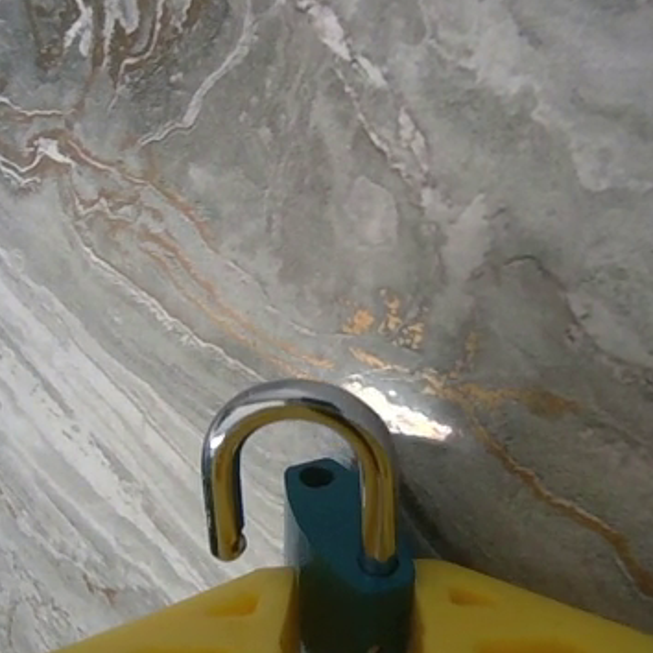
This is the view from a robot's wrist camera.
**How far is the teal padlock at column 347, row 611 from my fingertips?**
0.9 centimetres.

